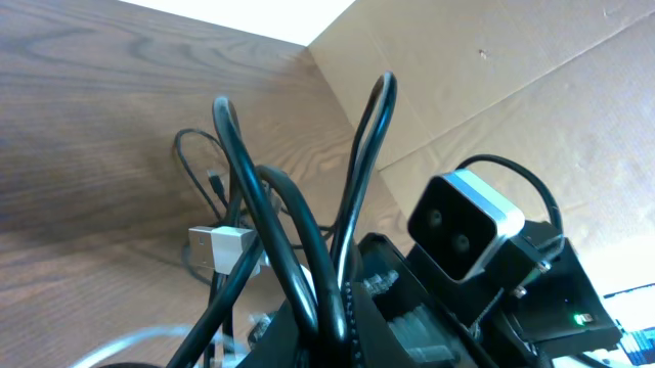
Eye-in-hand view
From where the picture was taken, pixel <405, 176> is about nine hundred two millimetres away.
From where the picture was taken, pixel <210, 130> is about five hundred one millimetres away.
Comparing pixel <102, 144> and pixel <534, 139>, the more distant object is pixel <534, 139>.
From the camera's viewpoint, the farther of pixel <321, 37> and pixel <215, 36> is pixel <321, 37>.
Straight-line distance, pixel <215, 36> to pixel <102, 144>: three hundred fifty-three millimetres.
